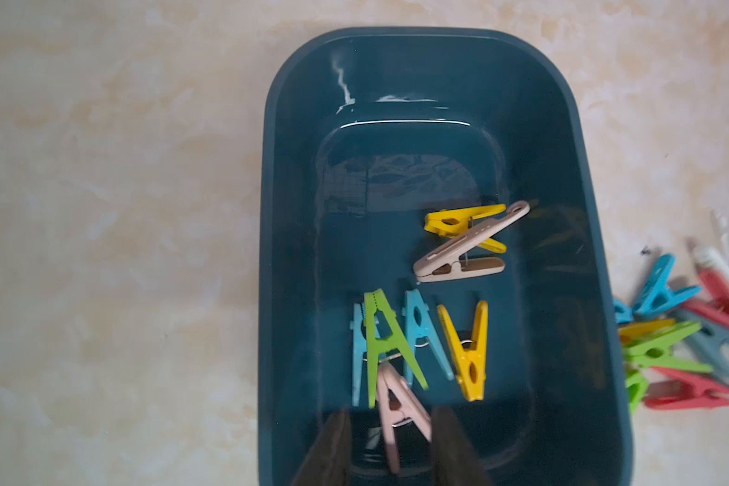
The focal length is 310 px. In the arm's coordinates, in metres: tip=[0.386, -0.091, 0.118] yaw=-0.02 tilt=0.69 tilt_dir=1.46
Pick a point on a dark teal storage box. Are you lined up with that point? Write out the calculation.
Dark teal storage box: at (415, 121)
Where the gripper would land, going straight down: (373, 387)
Error right in the picture ≈ 0.030 m
Error up in the picture ≈ 0.163 m
Picture right, in the arm's axes = (cos(yaw), sin(yaw)) = (cos(-0.02), sin(-0.02)) = (1.000, -0.020)
Picture up, in the arm's axes = (-sin(yaw), cos(yaw)) = (0.020, 1.000)
Move = error right * picture right + error up * picture up = 0.030 * (1.000, -0.020) + 0.163 * (0.020, 1.000) = (0.033, 0.162) m
New position = tip + move = (0.386, -0.091) + (0.033, 0.162) = (0.419, 0.071) m
Distance to move = sqrt(0.033^2 + 0.162^2) = 0.165 m
Lined up (within 0.02 m)? 0.165 >= 0.02, so no
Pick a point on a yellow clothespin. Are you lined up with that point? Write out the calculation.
Yellow clothespin: at (467, 358)
Where the gripper would land, going straight down: (373, 387)
Error right in the picture ≈ 0.057 m
Error up in the picture ≈ 0.013 m
Picture right, in the arm's axes = (cos(yaw), sin(yaw)) = (cos(-0.02), sin(-0.02)) = (1.000, -0.020)
Picture up, in the arm's axes = (-sin(yaw), cos(yaw)) = (0.020, 1.000)
Move = error right * picture right + error up * picture up = 0.057 * (1.000, -0.020) + 0.013 * (0.020, 1.000) = (0.057, 0.012) m
New position = tip + move = (0.386, -0.091) + (0.057, 0.012) = (0.443, -0.079) m
Distance to move = sqrt(0.057^2 + 0.012^2) = 0.058 m
Lined up (within 0.02 m)? 0.058 >= 0.02, so no
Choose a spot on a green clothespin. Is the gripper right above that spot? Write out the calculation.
Green clothespin: at (647, 352)
Where the gripper would land, going straight down: (373, 387)
Error right in the picture ≈ 0.173 m
Error up in the picture ≈ 0.014 m
Picture right, in the arm's axes = (cos(yaw), sin(yaw)) = (cos(-0.02), sin(-0.02)) = (1.000, -0.020)
Picture up, in the arm's axes = (-sin(yaw), cos(yaw)) = (0.020, 1.000)
Move = error right * picture right + error up * picture up = 0.173 * (1.000, -0.020) + 0.014 * (0.020, 1.000) = (0.173, 0.011) m
New position = tip + move = (0.386, -0.091) + (0.173, 0.011) = (0.559, -0.080) m
Distance to move = sqrt(0.173^2 + 0.011^2) = 0.173 m
Lined up (within 0.02 m)? 0.173 >= 0.02, so no
